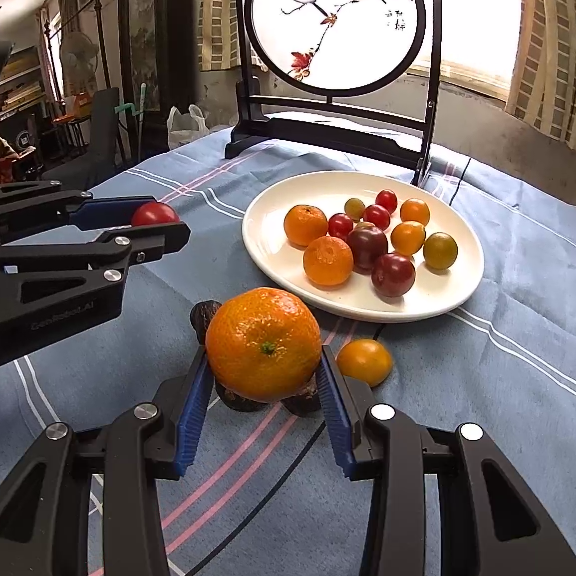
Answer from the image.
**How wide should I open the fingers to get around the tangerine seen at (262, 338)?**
Looks like 4.1 centimetres.

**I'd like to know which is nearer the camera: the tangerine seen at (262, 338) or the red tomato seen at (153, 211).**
Going with the tangerine.

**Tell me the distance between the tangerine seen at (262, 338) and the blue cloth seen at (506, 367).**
Somewhere around 23.5 centimetres.

